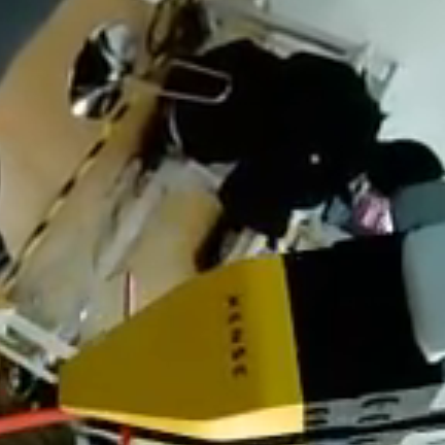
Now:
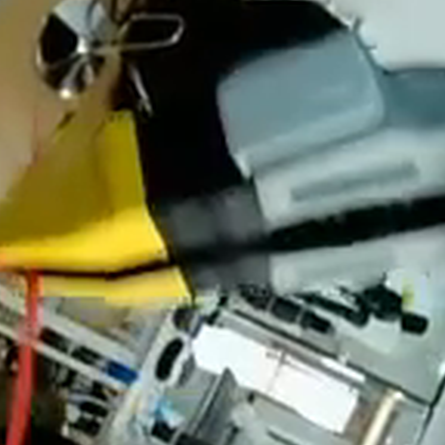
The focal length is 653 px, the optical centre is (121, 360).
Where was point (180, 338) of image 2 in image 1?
hidden
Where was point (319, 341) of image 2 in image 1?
hidden
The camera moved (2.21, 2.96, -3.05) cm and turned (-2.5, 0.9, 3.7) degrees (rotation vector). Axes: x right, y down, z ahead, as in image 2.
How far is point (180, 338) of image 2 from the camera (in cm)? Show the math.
Same point in image 1: hidden, so can't triangulate
Depth by eye ≈ 208.5 cm
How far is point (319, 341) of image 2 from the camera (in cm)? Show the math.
Same point in image 1: hidden, so can't triangulate
Depth by eye ≈ 584.0 cm
